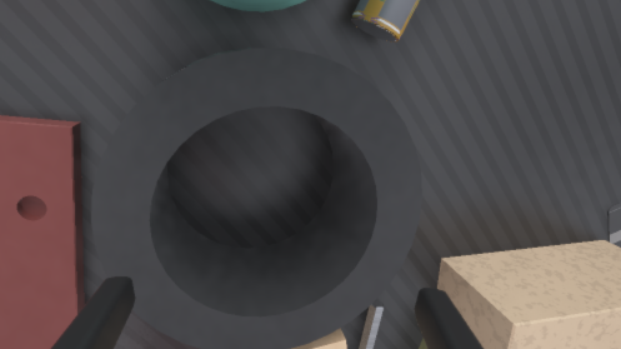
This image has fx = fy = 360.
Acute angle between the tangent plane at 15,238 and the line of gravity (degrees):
90
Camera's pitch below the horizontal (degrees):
66
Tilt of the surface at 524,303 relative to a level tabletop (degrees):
90
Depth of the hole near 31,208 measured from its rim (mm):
4
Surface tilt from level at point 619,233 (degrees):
0
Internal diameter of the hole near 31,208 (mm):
11
